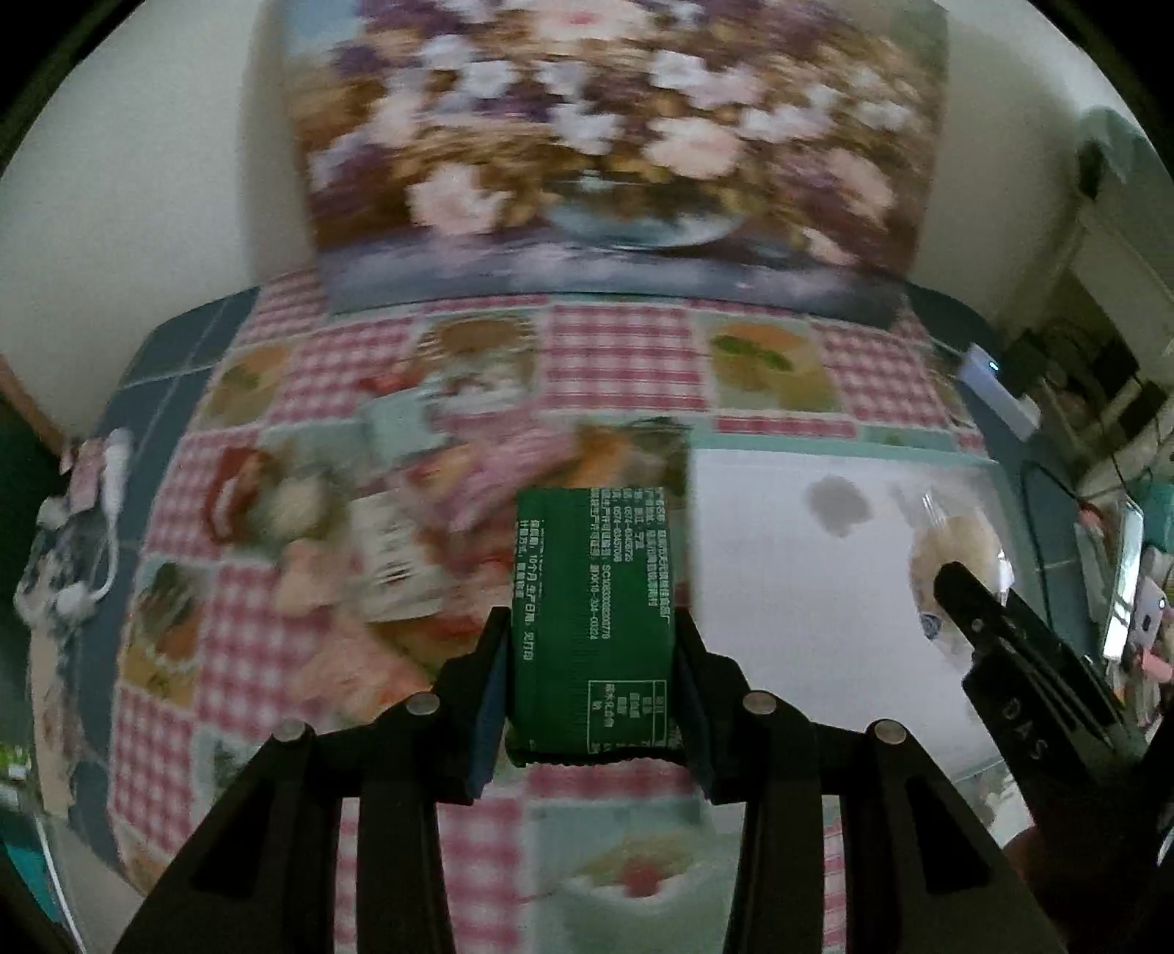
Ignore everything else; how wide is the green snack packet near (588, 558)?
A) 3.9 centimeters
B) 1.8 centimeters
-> A
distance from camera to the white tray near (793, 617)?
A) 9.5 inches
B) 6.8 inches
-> A
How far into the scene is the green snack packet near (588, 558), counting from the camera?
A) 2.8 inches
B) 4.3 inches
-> B
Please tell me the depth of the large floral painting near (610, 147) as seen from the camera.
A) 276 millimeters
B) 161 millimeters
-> A
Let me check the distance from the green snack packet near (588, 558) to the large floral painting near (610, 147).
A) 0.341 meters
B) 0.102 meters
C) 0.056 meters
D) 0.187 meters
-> A
